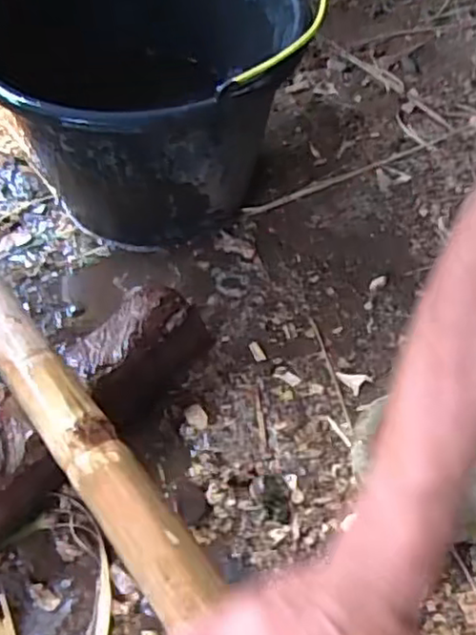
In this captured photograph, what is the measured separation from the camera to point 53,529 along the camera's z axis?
19.12 inches

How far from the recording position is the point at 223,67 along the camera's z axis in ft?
2.237

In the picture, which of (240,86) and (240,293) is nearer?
(240,86)

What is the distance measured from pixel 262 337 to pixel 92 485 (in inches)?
9.10

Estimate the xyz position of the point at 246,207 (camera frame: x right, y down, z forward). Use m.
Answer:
(0.009, -0.112, 0.675)

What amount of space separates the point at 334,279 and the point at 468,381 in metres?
0.301

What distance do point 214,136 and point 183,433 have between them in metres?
0.240

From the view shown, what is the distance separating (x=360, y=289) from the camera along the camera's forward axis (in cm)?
62.7

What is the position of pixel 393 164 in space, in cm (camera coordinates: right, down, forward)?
(16.9, -16.7, 72.5)

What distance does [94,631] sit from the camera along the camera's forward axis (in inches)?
17.63

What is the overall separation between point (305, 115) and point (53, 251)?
0.324 m

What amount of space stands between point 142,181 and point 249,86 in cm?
12.4

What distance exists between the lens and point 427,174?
2.385ft

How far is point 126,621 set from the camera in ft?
1.490

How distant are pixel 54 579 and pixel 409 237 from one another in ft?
1.471

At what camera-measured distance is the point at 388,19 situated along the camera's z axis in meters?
0.882

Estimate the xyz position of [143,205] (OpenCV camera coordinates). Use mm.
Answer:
(-83, -99, 587)

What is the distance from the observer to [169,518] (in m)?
0.410

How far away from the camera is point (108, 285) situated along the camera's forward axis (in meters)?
0.624
